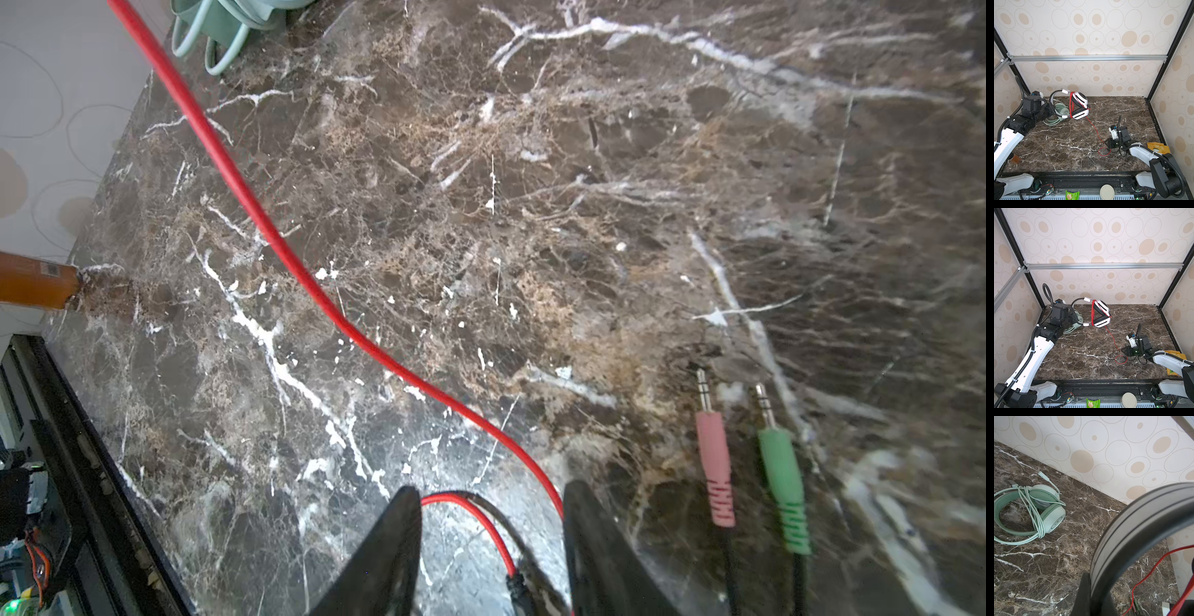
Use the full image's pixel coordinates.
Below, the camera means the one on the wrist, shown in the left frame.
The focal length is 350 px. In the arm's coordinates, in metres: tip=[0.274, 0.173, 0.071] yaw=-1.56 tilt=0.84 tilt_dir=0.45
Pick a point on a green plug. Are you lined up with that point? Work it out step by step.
Green plug: pixel (782, 473)
Where the gripper would land if it went straight down: (550, 467)
Offset right in the image ≈ 0.080 m
Offset up in the image ≈ 0.003 m
Image right, in the arm's axes = (cos(yaw), sin(yaw)) = (cos(-1.56), sin(-1.56)) = (0.011, -1.000)
Image up, in the arm's axes = (-sin(yaw), cos(yaw)) = (1.000, 0.011)
Move = offset right × image right + offset up × image up = 0.080 × (0.011, -1.000) + 0.003 × (1.000, 0.011) = (0.004, -0.080) m
Goal = tip + move = (0.274, 0.173) + (0.004, -0.080) = (0.278, 0.093) m
Length of the move = √(0.004² + (-0.080)²) = 0.080 m
Lined up (within 0.02 m)? 0.080 ≥ 0.02, so no
